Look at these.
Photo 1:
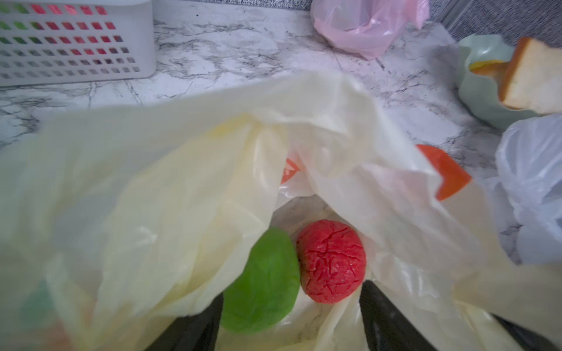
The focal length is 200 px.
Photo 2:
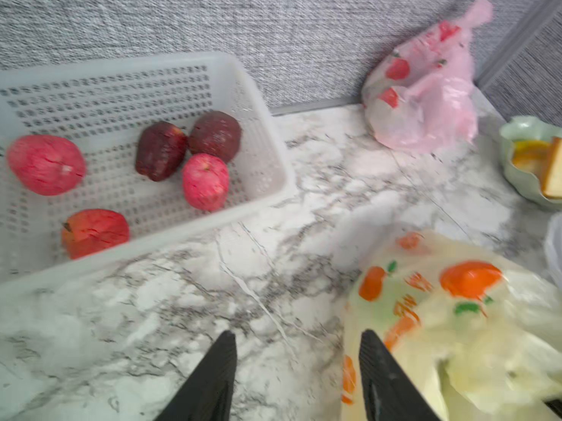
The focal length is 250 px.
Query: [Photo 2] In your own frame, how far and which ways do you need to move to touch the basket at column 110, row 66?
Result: left 244 mm, up 80 mm, forward 314 mm
